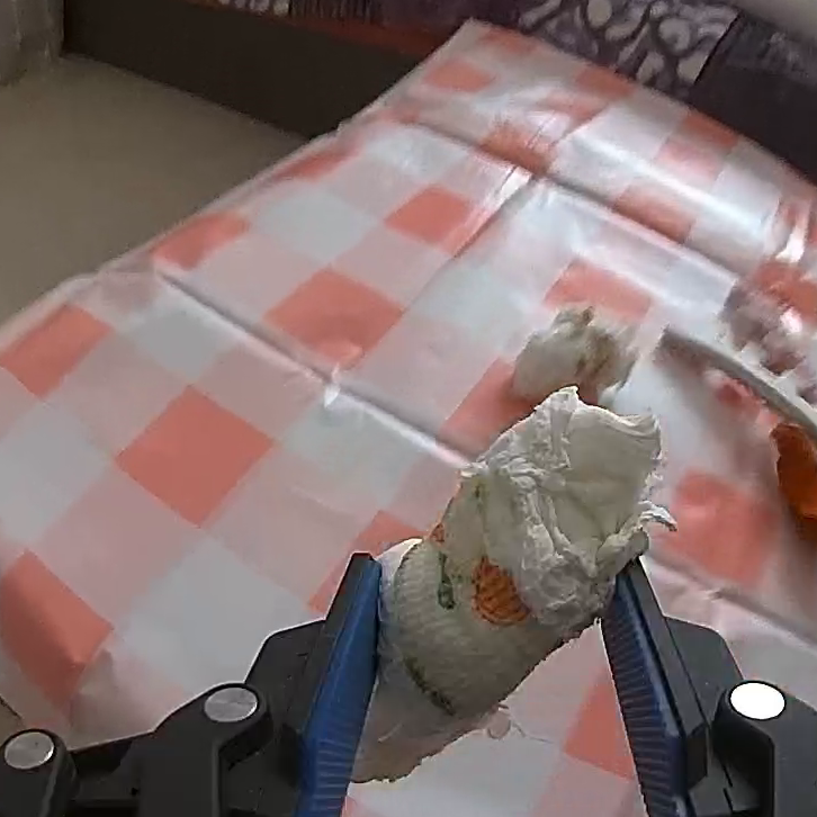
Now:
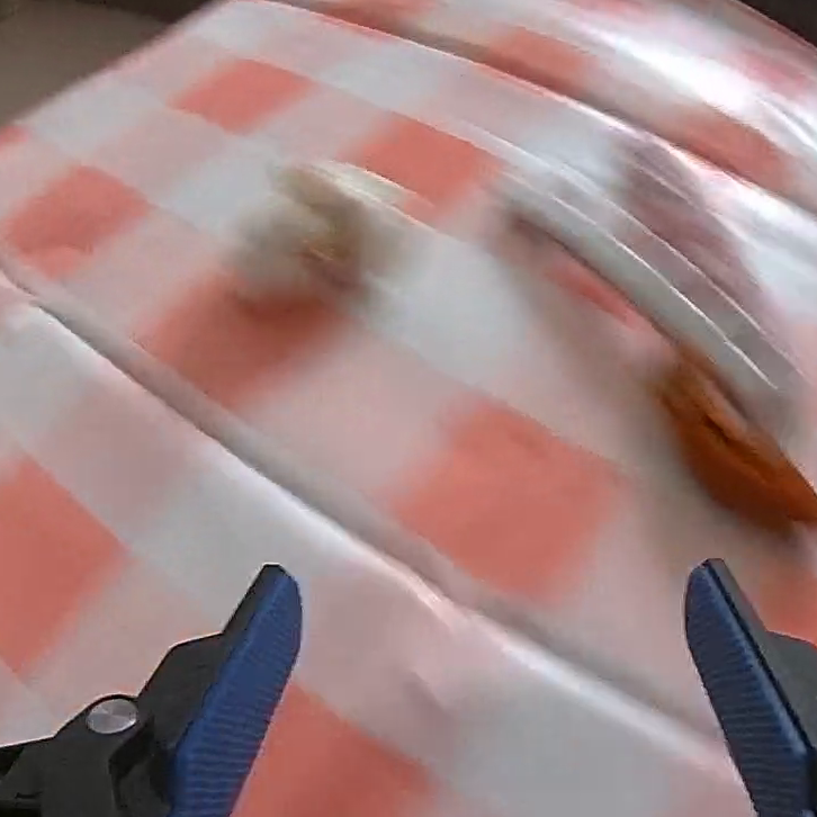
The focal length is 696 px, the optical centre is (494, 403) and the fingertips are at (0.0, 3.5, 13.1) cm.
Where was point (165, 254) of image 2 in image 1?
[439, 356]
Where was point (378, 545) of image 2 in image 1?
[662, 562]
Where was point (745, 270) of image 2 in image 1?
out of view
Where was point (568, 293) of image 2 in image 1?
[720, 398]
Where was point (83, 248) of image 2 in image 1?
[362, 343]
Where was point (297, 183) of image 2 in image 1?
[575, 323]
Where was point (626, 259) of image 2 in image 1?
[765, 377]
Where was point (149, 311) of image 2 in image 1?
[447, 401]
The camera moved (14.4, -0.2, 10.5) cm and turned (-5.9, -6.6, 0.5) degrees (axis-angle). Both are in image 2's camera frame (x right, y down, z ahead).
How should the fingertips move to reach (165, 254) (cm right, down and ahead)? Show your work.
In image 1: (439, 356)
Lens distortion: too large to triangulate
Depth by eye: about 24.8 cm
Right of the camera: about -12.9 cm
Down from the camera: about -5.9 cm
From the fingertips = (right, down, depth) - fingertips = (-12.9, -5.9, 24.8) - (0.0, 3.5, 13.1) = (-12.9, -9.4, 11.7) cm
Is that point where the fingertips would close? no
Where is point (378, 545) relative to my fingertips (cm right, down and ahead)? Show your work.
In image 1: (662, 562)
Lens distortion: small
Without the rotation = (662, 562) rotated by (5.9, 6.6, -0.5) degrees = (747, 490)
Shift in x = 747 - 378 = 369 px
Pixels from centre = 747 - 494 = 253 px
Depth = (focal length * move right - pixels from centre * move ahead) / shift = (696 * 14.4 - 253 * 10.5) / 369 = (10022.4 - 2656.5) / 369 = 7365.9 / 369 = 20.0 cm
Right of the camera: about -3.4 cm
Down from the camera: about 4.2 cm
From the fingertips = (right, down, depth) - fingertips = (-3.4, 4.2, 20.0) - (0.0, 3.5, 13.1) = (-3.4, 0.7, 6.9) cm
Is that point where the fingertips would close? no
